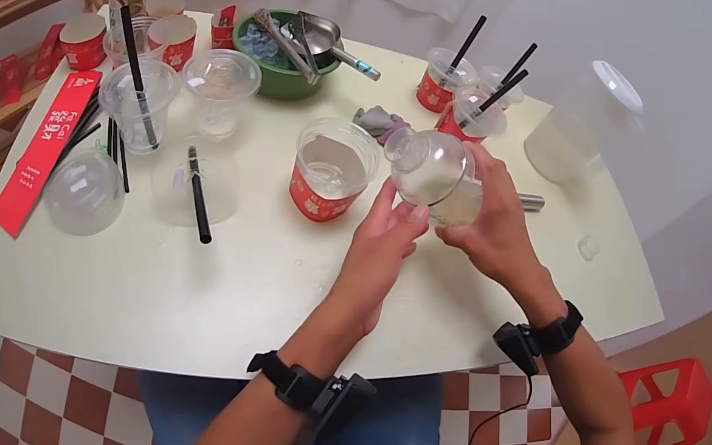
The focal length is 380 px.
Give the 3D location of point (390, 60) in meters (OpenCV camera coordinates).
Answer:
(0.065, -0.314, 0.678)

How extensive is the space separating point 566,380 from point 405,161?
30.6 centimetres

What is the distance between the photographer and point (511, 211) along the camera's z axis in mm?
368

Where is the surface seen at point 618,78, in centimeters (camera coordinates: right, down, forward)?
(47.3, -25.4, 51.6)

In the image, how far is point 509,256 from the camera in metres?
0.37

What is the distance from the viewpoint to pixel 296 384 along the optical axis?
11.69 inches

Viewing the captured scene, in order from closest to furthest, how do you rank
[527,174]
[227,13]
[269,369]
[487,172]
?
[269,369], [487,172], [227,13], [527,174]

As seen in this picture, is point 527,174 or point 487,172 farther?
point 527,174

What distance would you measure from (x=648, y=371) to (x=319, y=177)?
5.856ft

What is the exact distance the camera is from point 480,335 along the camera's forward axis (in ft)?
1.49

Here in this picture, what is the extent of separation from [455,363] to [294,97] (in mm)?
437

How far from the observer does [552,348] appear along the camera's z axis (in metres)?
0.36

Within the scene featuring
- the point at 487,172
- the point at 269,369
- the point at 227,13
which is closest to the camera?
the point at 269,369

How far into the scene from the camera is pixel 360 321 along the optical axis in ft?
1.02

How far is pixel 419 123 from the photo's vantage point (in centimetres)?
59.5

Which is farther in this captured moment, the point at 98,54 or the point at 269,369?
the point at 98,54

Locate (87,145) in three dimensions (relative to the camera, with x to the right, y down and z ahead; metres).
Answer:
(-0.341, -0.090, 0.377)

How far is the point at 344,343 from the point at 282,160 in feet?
0.85

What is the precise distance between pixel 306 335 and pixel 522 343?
9.35 inches

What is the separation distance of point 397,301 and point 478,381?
3.405 feet

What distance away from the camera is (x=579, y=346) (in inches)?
13.72

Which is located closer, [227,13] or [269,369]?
[269,369]

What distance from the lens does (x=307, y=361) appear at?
11.85 inches
